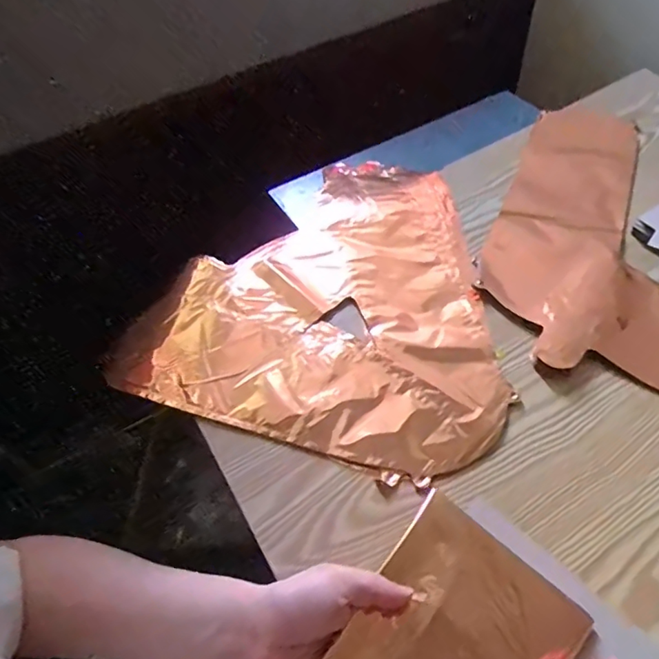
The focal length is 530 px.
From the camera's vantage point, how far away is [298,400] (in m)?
0.481

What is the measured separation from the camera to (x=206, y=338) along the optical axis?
1.742 ft

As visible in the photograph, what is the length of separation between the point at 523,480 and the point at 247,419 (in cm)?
23.8

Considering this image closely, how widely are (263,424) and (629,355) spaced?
334 millimetres

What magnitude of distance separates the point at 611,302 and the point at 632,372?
7.2 cm

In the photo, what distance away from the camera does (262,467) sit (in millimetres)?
451

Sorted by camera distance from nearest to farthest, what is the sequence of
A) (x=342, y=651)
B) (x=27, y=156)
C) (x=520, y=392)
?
(x=27, y=156)
(x=342, y=651)
(x=520, y=392)

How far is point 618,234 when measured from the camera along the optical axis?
57.9 centimetres

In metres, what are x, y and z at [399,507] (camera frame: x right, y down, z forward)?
(0.055, 0.140, 0.422)

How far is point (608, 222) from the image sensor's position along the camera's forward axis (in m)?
0.590

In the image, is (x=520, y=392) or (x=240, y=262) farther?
(x=240, y=262)

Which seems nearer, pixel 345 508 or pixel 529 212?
pixel 345 508

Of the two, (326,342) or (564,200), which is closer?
(326,342)

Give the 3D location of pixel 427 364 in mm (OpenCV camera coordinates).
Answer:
(91, 32, 495)

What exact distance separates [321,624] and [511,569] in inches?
5.58

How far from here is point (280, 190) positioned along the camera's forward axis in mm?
690

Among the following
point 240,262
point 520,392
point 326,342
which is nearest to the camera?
point 520,392

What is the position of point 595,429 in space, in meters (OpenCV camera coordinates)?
(0.226, 0.085, 0.453)

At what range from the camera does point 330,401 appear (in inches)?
18.83

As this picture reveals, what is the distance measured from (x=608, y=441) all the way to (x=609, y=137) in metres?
0.425

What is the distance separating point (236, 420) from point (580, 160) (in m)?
0.511

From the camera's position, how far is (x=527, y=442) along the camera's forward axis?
44.7cm

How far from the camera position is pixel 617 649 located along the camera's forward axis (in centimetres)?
35.3
